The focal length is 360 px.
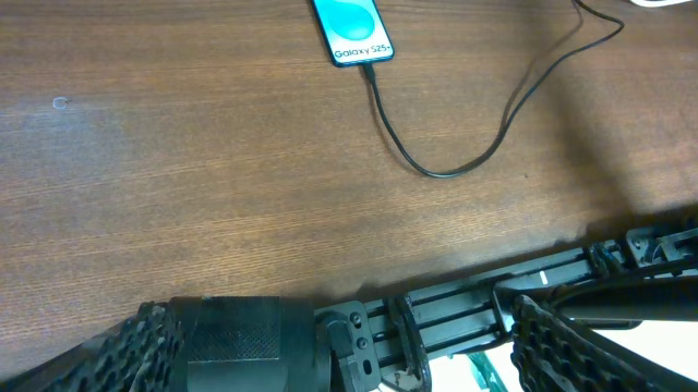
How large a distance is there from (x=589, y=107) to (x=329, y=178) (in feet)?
1.22

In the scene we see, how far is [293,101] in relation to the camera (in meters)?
0.37

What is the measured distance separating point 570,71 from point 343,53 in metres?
0.32

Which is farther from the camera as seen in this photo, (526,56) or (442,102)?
(526,56)

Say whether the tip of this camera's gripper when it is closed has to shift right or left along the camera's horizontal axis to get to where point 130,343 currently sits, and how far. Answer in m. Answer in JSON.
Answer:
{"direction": "left", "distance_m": 0.046}

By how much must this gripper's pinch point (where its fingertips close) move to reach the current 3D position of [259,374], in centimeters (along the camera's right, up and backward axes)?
(-3.6, -3.9, -4.9)

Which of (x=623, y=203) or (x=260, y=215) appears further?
(x=623, y=203)

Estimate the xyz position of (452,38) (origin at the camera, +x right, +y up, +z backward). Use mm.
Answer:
(130, 201, -448)

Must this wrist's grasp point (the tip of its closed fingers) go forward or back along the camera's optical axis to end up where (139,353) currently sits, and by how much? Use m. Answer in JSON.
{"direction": "back", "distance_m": 0.017}

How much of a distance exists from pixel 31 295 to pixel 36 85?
186mm

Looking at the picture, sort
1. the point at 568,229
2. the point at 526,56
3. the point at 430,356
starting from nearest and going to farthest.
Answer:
the point at 430,356, the point at 568,229, the point at 526,56

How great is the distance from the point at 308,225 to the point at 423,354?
149mm

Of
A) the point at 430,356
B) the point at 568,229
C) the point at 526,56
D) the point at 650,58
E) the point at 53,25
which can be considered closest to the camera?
the point at 430,356

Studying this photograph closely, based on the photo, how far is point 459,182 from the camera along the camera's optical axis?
385 millimetres

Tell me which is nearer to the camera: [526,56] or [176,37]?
[176,37]

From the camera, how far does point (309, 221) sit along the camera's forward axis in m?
0.33

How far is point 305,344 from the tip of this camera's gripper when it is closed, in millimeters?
77

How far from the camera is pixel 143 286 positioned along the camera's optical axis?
0.936 ft

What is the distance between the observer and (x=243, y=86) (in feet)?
1.18

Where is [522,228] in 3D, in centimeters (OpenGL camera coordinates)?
(18.9, -3.4, -38.6)

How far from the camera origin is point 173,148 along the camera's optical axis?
1.068 ft

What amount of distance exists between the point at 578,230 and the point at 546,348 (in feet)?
1.27

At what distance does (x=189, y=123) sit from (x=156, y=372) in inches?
11.59

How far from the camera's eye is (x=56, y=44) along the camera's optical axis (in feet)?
1.09

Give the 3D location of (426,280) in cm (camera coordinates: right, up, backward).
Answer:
(7.5, -8.1, -34.3)

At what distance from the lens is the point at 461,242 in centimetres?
36.3

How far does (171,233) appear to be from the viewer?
0.993 feet
